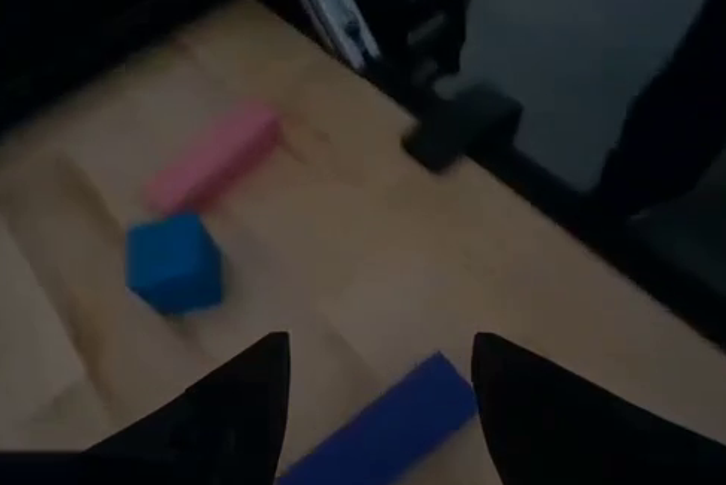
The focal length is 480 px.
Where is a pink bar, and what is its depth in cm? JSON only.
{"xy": [216, 157], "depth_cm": 23.6}
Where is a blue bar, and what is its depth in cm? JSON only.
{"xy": [379, 445], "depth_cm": 16.5}
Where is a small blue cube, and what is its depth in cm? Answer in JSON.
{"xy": [173, 261], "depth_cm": 19.3}
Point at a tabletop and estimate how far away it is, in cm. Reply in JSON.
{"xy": [40, 312], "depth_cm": 22.5}
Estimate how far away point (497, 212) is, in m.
0.218
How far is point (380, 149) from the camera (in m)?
0.243
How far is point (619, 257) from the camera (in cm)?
20.1
